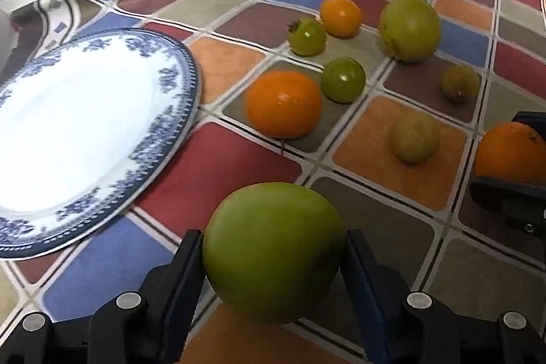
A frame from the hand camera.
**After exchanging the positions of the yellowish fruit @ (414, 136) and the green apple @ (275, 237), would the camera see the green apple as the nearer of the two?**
no

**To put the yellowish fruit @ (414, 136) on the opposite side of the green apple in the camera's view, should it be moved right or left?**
left

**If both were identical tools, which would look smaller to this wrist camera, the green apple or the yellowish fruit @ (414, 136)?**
the yellowish fruit

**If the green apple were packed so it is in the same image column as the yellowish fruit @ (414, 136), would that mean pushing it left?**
no

